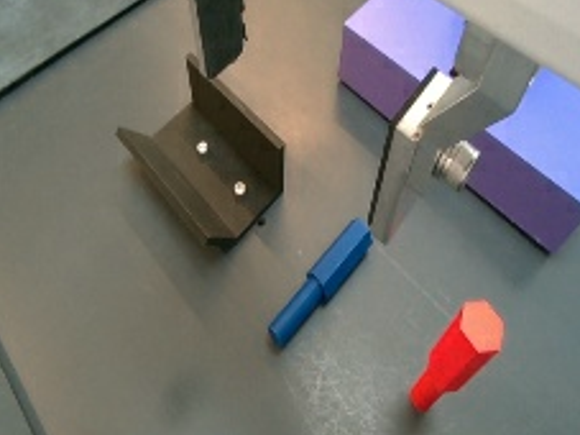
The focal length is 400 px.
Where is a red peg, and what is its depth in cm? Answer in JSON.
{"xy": [456, 359], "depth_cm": 21.2}
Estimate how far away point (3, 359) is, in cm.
29.6
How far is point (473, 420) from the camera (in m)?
0.276
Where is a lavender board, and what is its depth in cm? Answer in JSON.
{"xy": [394, 39], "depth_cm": 36.6}
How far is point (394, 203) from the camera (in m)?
0.119
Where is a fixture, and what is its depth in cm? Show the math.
Location: (210, 162)
Opposite edges: (172, 120), (262, 214)
Size in pixels = sqrt((262 - 172)^2 + (214 - 120)^2) = 130 px
True size: about 12.0 cm
Distance = focal length * true size / size in pixels = 400 * 12.0 / 130 = 36.9 cm
